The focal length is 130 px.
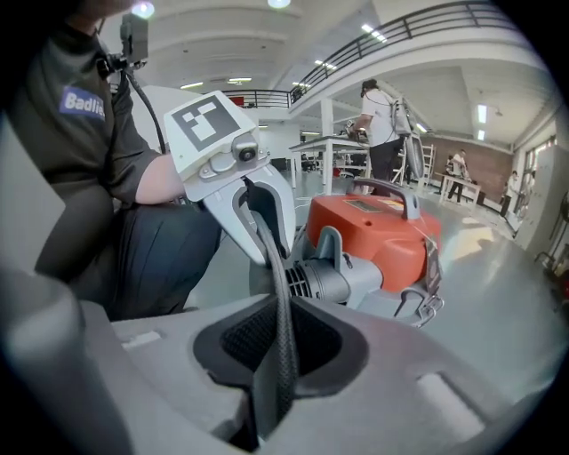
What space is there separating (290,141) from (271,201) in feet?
23.568

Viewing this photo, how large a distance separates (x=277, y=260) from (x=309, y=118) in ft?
22.457

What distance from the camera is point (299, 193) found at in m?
2.088

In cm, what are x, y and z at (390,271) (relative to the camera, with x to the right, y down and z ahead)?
(12.0, 5.0, 12.6)

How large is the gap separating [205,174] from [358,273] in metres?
0.196

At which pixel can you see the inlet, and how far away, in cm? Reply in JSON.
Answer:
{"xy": [320, 281], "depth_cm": 12.6}

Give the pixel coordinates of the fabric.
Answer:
(282,343)

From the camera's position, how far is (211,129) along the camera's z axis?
0.104 metres

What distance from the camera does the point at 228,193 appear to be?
141 mm

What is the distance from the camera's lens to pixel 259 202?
0.595ft

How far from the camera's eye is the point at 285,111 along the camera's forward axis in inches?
178.85

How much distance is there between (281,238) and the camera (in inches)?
5.94

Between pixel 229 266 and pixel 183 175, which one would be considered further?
pixel 229 266

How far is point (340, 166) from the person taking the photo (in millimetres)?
3386

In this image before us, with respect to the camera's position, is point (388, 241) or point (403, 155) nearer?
point (388, 241)

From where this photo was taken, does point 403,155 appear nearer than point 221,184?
No

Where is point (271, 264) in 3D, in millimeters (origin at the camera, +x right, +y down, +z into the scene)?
(-14, 38, 134)

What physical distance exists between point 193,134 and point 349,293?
0.227 m

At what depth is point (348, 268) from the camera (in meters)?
0.132
